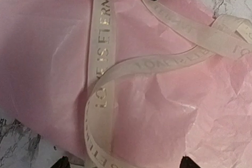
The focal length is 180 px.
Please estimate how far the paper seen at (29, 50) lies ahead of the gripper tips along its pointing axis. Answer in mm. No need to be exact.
72 mm
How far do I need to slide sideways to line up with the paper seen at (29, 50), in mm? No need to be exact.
81 mm to the left
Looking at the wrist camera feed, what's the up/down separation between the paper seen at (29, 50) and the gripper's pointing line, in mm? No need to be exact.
48 mm up
